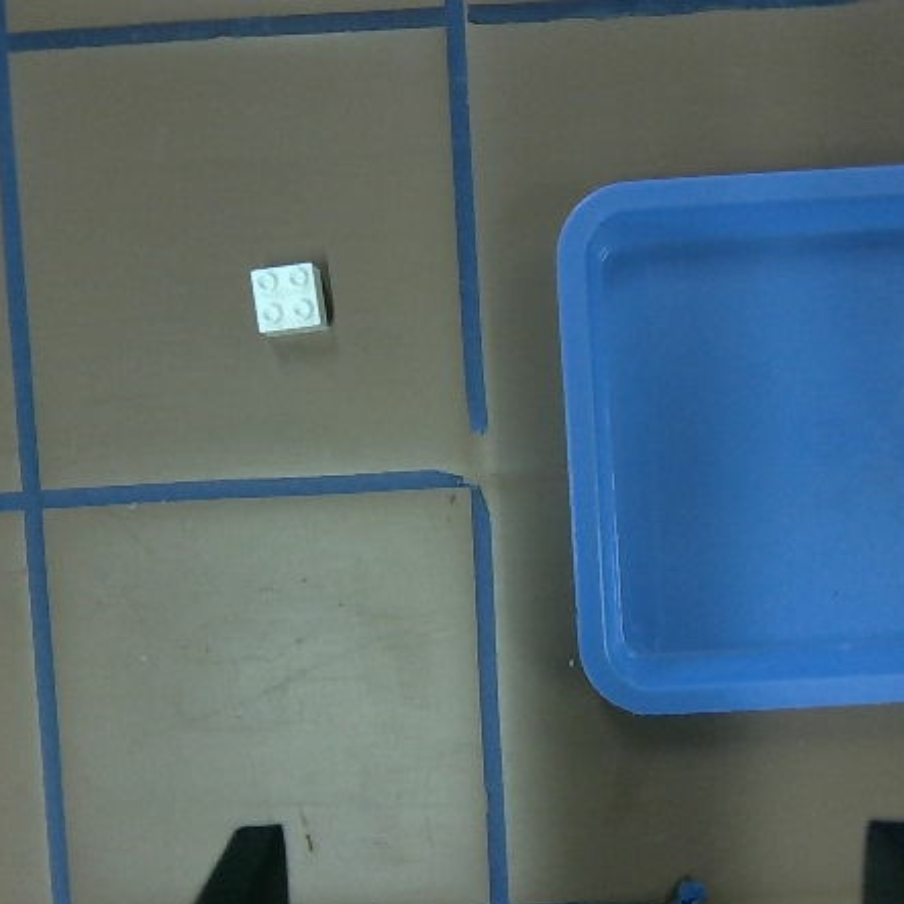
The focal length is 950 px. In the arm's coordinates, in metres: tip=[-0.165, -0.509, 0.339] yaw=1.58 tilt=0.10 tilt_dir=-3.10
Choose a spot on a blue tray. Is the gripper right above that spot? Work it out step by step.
Blue tray: at (858, 388)
Where the gripper would land: (538, 593)
Gap right in the picture ≈ 0.169 m
Gap up in the picture ≈ 0.105 m
Picture right, in the arm's axes = (cos(yaw), sin(yaw)) = (cos(1.58), sin(1.58)) = (-0.009, 1.000)
Picture up, in the arm's axes = (-sin(yaw), cos(yaw)) = (-1.000, -0.009)
Move = gap right × picture right + gap up × picture up = 0.169 × (-0.009, 1.000) + 0.105 × (-1.000, -0.009) = (-0.107, 0.168) m
Target = tip + move = (-0.165, -0.509) + (-0.107, 0.168) = (-0.272, -0.341) m
Distance to move = √((-0.107)² + 0.168²) = 0.199 m
Lined up (within 0.02 m)? 0.199 ≥ 0.02, so no
